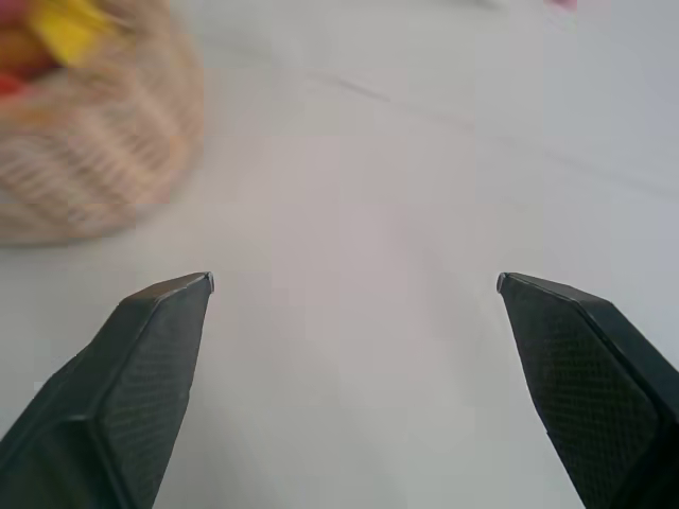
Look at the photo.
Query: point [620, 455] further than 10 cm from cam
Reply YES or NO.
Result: NO
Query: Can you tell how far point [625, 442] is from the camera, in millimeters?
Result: Around 60 mm.
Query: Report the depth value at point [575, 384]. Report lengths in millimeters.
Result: 71 mm.
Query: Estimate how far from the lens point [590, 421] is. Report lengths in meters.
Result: The depth is 0.067 m.
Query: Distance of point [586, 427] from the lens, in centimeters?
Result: Point [586, 427] sits about 6.8 cm away.
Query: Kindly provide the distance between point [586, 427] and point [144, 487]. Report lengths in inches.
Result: Straight line: 2.8 in.
